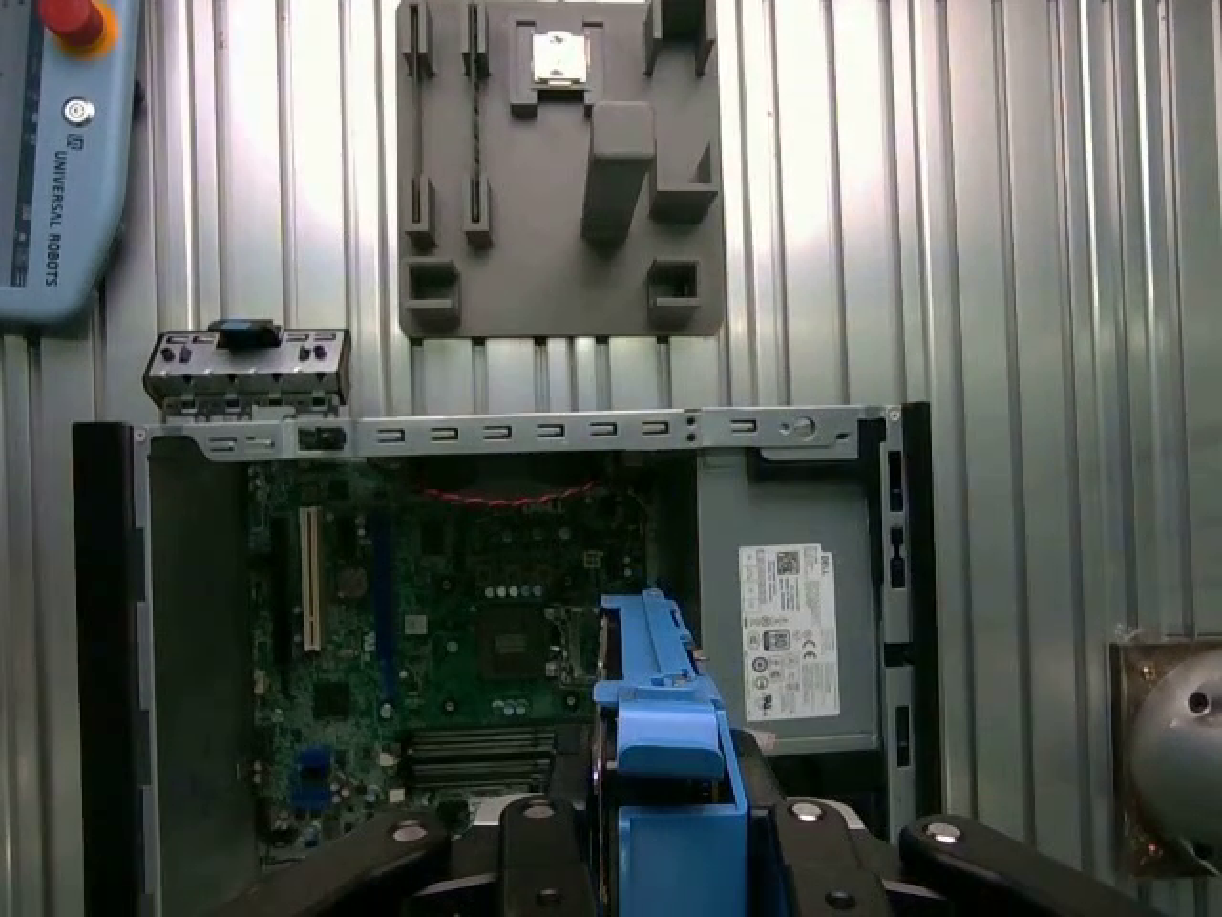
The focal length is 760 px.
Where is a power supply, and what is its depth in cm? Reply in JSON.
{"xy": [793, 631], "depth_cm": 33.7}
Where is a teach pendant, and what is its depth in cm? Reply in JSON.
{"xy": [58, 153], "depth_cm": 44.0}
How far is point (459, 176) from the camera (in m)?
0.480
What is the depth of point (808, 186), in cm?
50.4
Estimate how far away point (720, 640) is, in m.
0.336
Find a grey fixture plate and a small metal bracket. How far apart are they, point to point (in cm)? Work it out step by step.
Grey fixture plate: at (554, 172), depth ≈ 48.5 cm
Small metal bracket: at (249, 363), depth ≈ 34.9 cm
Gap across the image ≈ 19.4 cm
Depth gap = 48.5 − 34.9 = 13.6 cm
Distance = √(gap across the image² + depth gap²) = √(19.4² + 13.6²) = 23.7 cm
